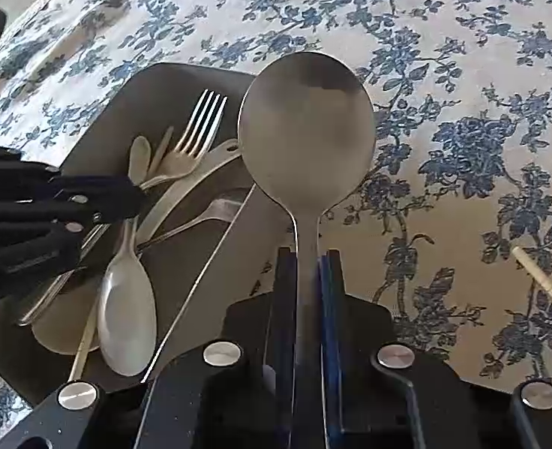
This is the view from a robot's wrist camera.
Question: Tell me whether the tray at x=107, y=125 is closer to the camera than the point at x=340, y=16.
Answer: Yep

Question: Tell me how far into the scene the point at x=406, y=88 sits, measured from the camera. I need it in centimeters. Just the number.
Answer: 29.3

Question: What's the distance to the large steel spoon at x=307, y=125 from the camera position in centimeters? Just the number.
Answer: 15.0

